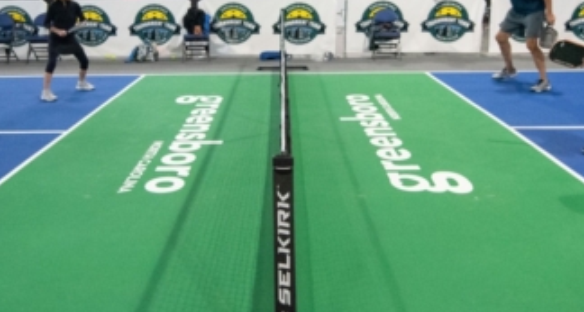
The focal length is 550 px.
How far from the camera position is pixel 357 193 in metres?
4.81

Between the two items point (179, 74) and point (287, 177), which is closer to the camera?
point (287, 177)

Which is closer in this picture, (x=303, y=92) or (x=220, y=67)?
(x=303, y=92)

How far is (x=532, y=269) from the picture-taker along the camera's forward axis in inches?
145

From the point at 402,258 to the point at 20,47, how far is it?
11.4 meters

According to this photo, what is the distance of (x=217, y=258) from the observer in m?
3.82

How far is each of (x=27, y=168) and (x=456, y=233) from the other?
406 cm

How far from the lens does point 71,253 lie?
3.89 m

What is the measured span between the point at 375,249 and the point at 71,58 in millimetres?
10510

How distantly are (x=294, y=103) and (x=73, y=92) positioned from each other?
148 inches

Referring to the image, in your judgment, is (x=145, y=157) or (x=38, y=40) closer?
(x=145, y=157)

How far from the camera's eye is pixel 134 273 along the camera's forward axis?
366 centimetres

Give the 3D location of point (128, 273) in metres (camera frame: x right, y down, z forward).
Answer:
(-1.06, 0.74, 3.66)

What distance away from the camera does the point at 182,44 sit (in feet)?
38.9

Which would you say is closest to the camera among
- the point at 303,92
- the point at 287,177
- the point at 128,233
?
the point at 287,177

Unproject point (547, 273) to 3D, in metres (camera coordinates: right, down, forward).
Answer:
(1.60, 0.71, 3.65)

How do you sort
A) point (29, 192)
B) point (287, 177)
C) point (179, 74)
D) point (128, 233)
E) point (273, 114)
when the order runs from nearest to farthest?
point (287, 177) → point (128, 233) → point (29, 192) → point (273, 114) → point (179, 74)

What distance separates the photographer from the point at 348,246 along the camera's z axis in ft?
13.0

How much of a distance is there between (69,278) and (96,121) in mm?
3821

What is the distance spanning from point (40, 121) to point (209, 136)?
2.49 meters

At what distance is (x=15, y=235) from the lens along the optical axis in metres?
4.15

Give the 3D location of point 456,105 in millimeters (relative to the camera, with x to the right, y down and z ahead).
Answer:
(2257, -729, 7644)

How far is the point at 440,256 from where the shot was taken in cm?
384
